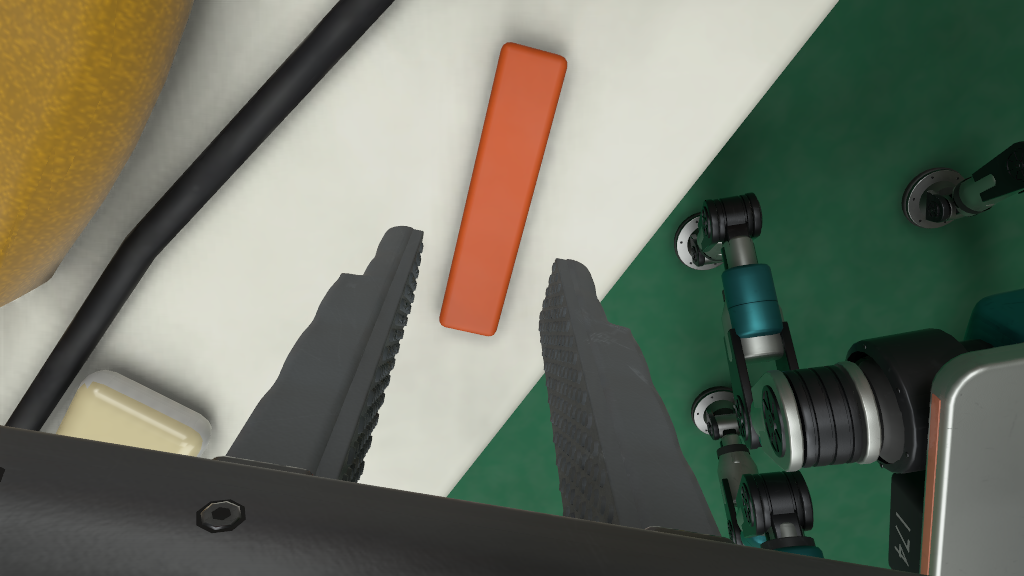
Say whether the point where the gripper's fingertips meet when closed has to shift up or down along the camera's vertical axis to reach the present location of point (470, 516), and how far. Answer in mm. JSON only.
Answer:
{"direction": "down", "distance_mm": 29}

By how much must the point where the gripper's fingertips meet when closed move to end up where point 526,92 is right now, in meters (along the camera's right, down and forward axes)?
(0.016, -0.083, 0.079)

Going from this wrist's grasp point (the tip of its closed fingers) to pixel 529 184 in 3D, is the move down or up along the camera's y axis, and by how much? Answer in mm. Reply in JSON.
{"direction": "up", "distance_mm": 45}

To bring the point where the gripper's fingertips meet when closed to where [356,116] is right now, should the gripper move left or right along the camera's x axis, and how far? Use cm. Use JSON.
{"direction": "left", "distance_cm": 6.2}

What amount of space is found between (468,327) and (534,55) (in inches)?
5.24

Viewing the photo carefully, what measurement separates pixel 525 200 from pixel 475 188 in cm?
2.4

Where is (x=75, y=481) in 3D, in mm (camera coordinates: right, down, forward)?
(-45, 20, 68)

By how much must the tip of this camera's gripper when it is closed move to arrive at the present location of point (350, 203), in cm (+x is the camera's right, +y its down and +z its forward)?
(-6.9, -3.8, 10.9)

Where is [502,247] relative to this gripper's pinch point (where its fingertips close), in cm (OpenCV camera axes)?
(0.5, -1.6, 10.7)

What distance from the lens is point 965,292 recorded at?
1.157 m

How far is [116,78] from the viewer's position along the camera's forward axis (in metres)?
0.246

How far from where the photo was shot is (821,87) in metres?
1.018

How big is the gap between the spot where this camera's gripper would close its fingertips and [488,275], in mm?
112

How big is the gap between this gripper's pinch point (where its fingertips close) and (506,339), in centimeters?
14.3

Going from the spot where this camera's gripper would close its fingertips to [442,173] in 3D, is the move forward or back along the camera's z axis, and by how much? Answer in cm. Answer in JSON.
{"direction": "forward", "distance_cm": 10.5}

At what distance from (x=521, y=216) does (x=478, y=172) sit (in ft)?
0.095

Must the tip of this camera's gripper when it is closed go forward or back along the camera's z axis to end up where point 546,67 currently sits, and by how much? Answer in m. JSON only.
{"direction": "forward", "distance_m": 0.076}

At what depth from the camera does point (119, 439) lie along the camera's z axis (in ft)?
1.110

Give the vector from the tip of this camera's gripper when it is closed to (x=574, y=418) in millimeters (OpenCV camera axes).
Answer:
(22, 31, -70)

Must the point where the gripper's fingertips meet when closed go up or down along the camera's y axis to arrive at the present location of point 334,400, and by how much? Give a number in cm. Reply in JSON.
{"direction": "down", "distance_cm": 2.2}
